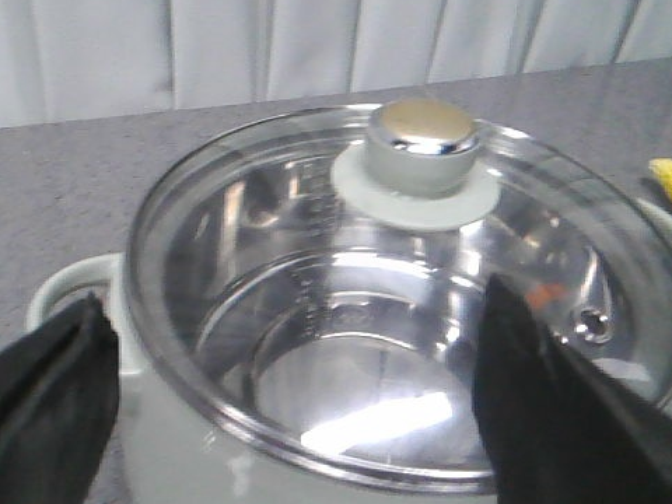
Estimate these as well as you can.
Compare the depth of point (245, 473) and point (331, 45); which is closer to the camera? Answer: point (245, 473)
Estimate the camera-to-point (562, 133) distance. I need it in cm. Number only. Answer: 68.8
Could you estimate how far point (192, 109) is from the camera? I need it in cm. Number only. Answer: 67.1
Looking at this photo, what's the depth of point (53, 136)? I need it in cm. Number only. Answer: 61.5
